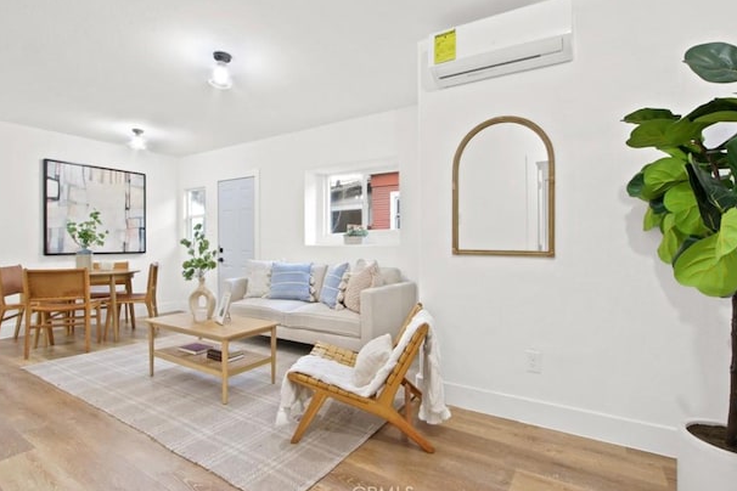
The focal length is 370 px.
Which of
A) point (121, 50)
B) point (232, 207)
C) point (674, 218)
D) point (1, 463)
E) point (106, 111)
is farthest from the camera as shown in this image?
point (232, 207)

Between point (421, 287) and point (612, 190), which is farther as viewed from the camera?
point (421, 287)

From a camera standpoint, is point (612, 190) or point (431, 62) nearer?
point (612, 190)

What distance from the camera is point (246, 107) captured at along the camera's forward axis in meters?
3.88

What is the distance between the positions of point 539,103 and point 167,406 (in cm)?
301

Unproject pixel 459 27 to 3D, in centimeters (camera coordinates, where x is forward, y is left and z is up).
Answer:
(227, -56, 135)

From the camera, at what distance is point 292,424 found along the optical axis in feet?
7.07

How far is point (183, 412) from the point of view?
2312 millimetres

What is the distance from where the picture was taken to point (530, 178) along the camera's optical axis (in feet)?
7.30

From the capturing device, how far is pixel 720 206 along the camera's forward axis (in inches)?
46.6

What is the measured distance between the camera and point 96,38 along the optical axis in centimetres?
254

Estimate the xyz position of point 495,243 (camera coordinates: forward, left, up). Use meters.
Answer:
(2.32, -0.80, 0.01)

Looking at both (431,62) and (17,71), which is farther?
(17,71)

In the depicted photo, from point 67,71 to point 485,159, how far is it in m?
3.42

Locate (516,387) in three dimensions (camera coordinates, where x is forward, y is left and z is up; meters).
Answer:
(2.22, -0.89, -0.86)

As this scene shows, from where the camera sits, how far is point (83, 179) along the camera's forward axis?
485cm

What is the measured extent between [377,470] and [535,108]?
2149 mm

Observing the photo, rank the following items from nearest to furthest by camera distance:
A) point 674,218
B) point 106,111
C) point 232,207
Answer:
point 674,218, point 106,111, point 232,207

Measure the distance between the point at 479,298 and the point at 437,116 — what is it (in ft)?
4.14

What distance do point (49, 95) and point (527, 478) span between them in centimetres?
488

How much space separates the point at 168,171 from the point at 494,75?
545cm

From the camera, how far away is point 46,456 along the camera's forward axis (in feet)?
6.02

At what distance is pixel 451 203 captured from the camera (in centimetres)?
246
